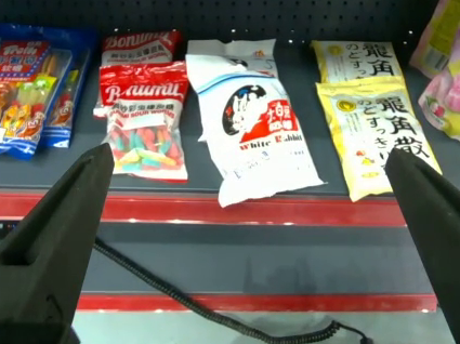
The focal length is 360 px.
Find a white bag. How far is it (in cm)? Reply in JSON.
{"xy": [252, 119], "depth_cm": 45.0}
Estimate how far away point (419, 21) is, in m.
0.55
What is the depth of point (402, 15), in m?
0.54
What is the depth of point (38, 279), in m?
0.07
